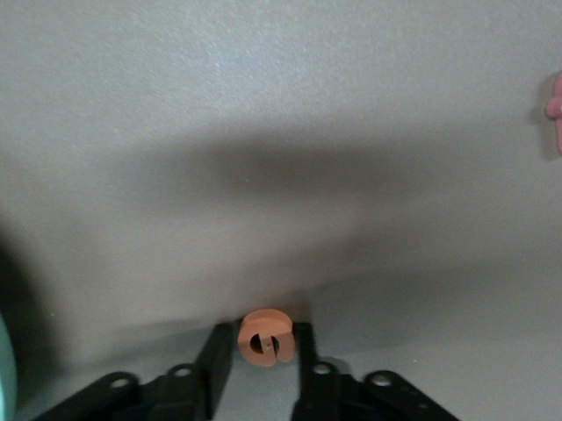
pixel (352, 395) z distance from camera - 0.11 metres
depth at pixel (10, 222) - 0.14 metres
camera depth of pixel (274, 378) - 0.16 metres
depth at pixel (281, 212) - 0.14 metres
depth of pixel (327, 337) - 0.16 metres
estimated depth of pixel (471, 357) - 0.16 metres
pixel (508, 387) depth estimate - 0.17 metres
